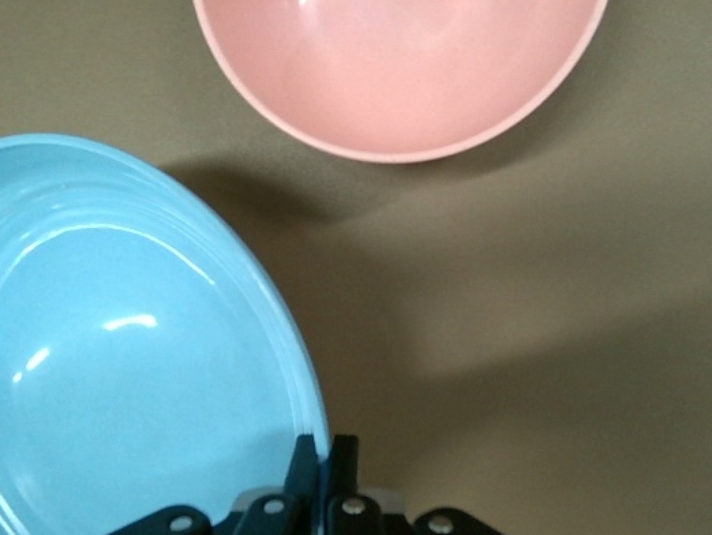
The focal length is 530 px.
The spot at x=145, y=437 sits 7 inches from the camera.
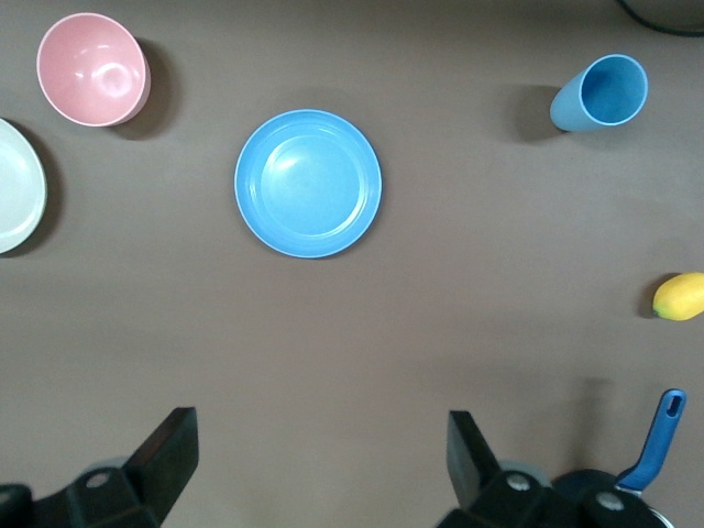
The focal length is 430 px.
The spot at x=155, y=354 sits 25 inches from the camera.
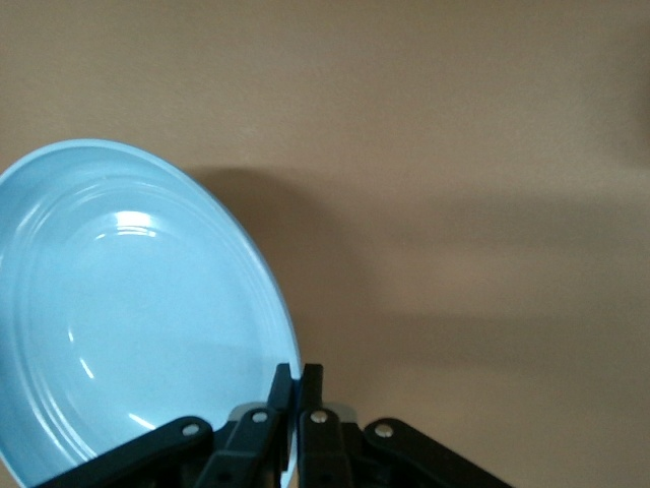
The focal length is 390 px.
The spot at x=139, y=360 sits 7 inches from the camera.
